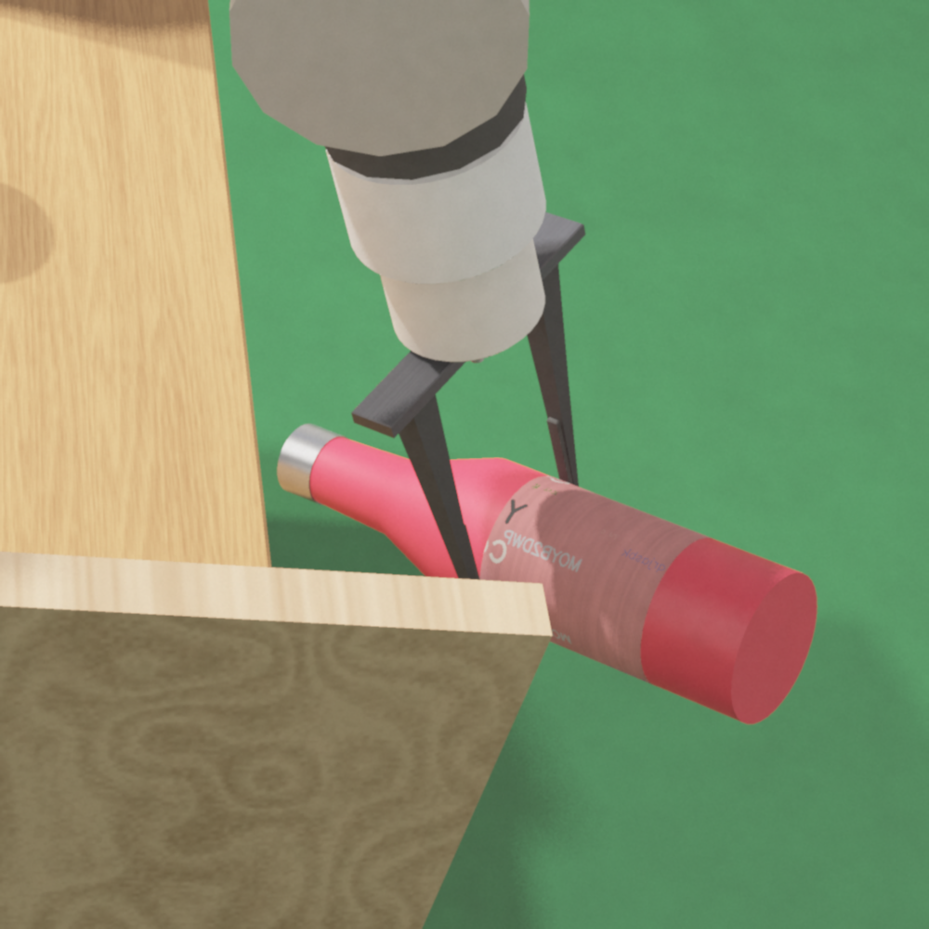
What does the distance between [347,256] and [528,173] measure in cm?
132.7

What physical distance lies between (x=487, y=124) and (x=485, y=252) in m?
0.051

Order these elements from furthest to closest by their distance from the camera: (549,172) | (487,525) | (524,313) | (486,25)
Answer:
(549,172) → (487,525) → (524,313) → (486,25)

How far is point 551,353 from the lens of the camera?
105.9cm

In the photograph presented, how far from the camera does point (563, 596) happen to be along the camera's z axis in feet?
3.458

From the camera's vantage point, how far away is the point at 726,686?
3.343 feet

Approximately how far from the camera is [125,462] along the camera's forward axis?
3.913 feet

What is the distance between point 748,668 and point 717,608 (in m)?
0.026

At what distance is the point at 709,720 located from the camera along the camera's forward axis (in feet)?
6.692

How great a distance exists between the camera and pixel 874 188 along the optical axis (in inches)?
98.77

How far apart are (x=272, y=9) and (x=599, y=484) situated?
1.333 meters

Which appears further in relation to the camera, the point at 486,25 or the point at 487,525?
the point at 487,525

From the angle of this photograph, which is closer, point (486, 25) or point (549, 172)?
point (486, 25)

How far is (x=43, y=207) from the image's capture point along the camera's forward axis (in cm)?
128.4

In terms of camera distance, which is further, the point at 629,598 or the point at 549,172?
the point at 549,172

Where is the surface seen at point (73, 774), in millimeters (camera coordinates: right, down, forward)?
(-120, 95, 856)

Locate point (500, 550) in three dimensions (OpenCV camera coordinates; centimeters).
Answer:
(1.4, 3.3, 106.9)

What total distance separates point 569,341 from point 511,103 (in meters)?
1.346

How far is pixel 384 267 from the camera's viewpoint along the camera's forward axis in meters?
0.961

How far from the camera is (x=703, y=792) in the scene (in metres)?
1.993

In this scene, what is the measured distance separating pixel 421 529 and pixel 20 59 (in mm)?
391

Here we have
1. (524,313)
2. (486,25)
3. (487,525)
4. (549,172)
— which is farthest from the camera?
(549,172)

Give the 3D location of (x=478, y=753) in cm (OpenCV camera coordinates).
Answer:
(0.5, 9.1, 87.6)
